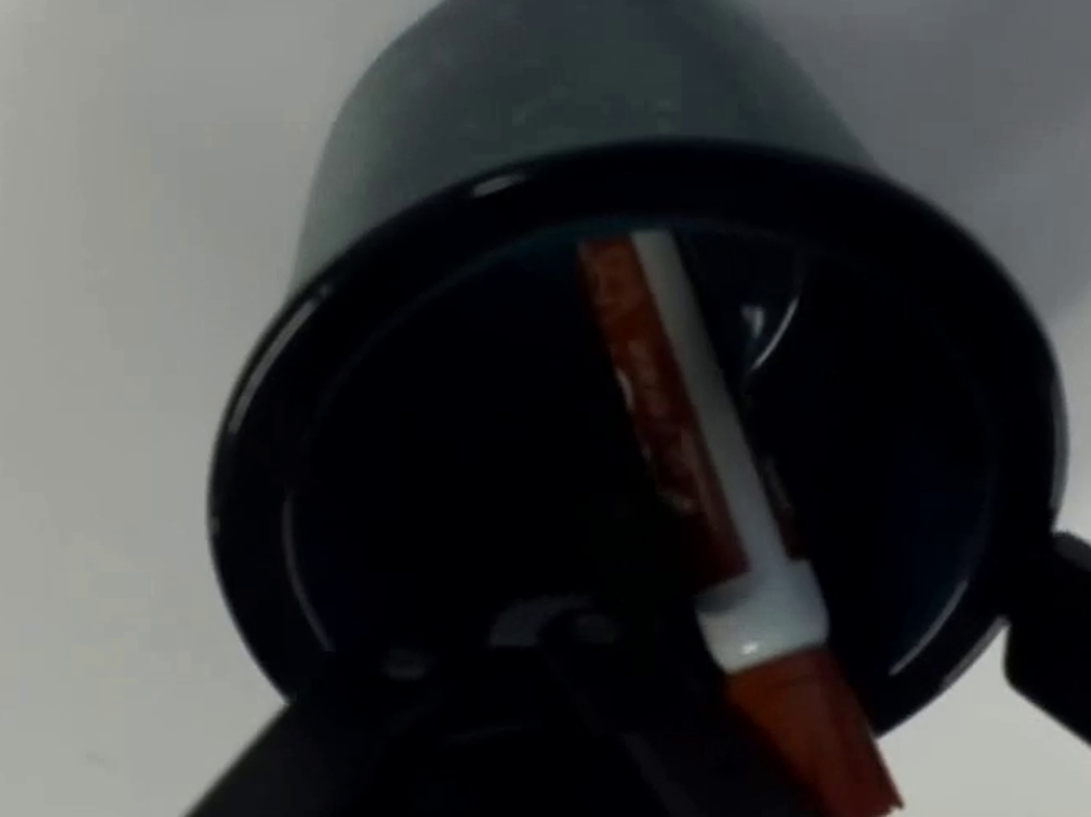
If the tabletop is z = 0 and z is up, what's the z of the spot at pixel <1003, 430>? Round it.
9 centimeters.
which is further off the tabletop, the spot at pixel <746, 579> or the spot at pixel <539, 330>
The spot at pixel <746, 579>.
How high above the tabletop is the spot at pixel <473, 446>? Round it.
5 centimeters.
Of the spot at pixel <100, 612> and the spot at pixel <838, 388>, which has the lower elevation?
The spot at pixel <100, 612>.
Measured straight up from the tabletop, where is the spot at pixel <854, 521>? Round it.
6 centimeters.
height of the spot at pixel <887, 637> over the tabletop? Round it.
8 centimeters.
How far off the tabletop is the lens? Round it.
21 centimeters.
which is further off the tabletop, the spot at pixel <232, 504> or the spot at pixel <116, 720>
The spot at pixel <232, 504>.
